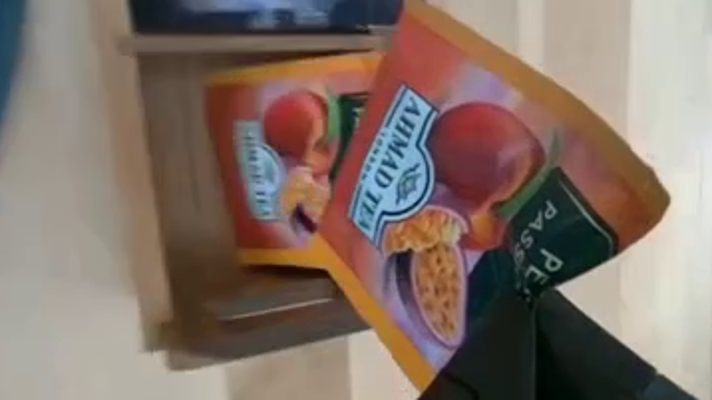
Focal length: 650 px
Input: In this picture, how far from the camera is the orange-red tea sachet at x=456, y=194?
A. 19.4 cm
B. 11.8 cm
C. 4.4 cm
D. 7.2 cm
Output: B
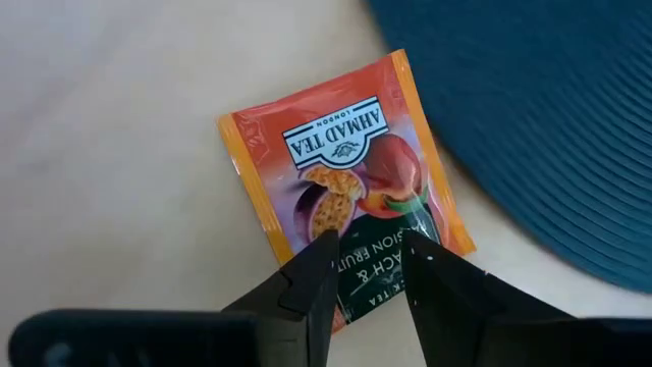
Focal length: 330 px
Input: In this picture, how far from the camera is the spot at x=36, y=139?
A. 5.4 cm
B. 8.3 cm
Output: B
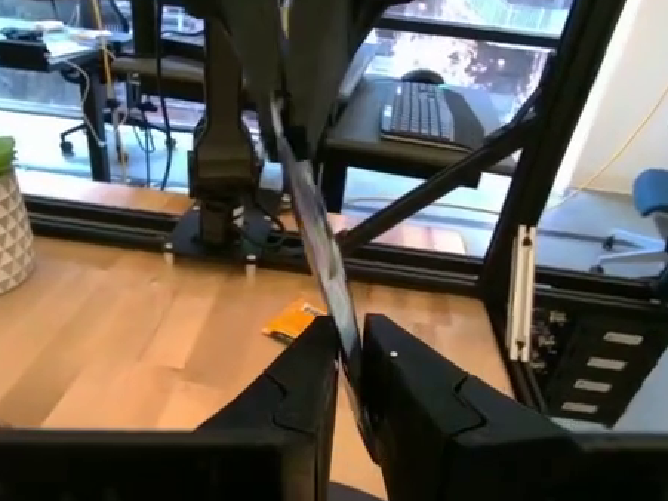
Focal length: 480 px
Input: In this picture, how far from the camera is the spot at x=491, y=55?
A. 64.7 cm
B. 307.9 cm
C. 29.7 cm
D. 141.2 cm
Output: B
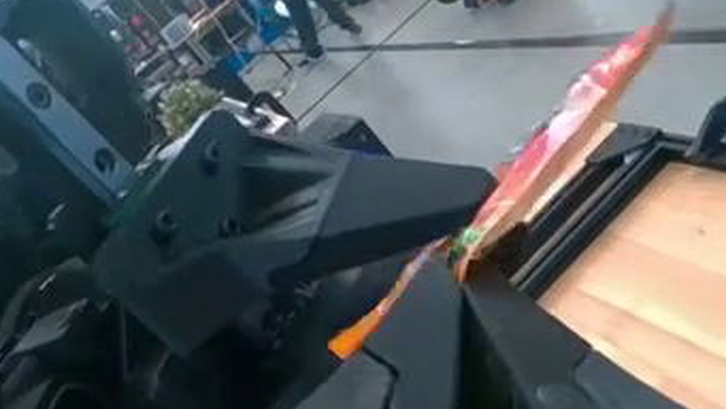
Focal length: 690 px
Input: In this picture, how far from the camera is the spot at x=254, y=333?
A. 18.8 cm
B. 31.5 cm
Output: A
